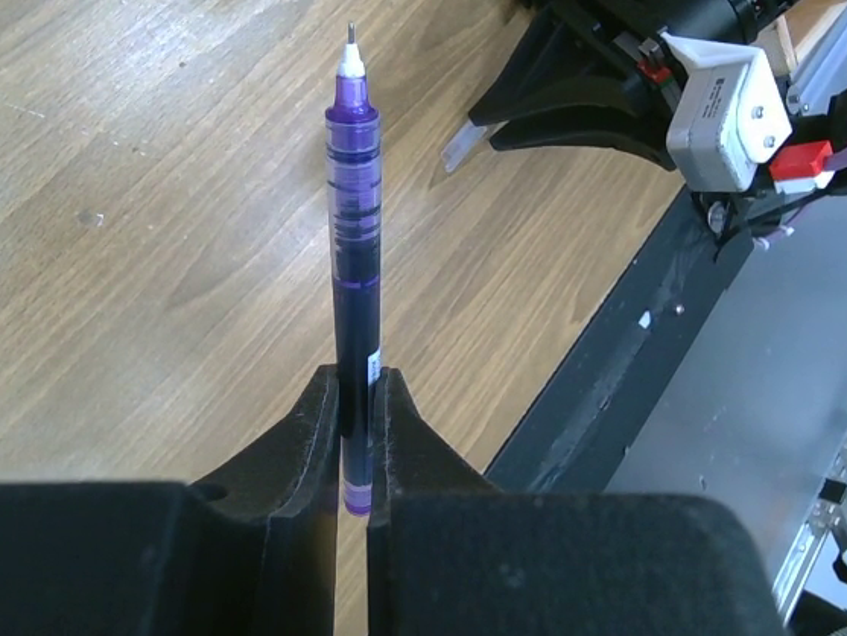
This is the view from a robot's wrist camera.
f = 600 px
Seen from the camera, the slim purple pen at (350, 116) lies at a depth of 9.6 cm.
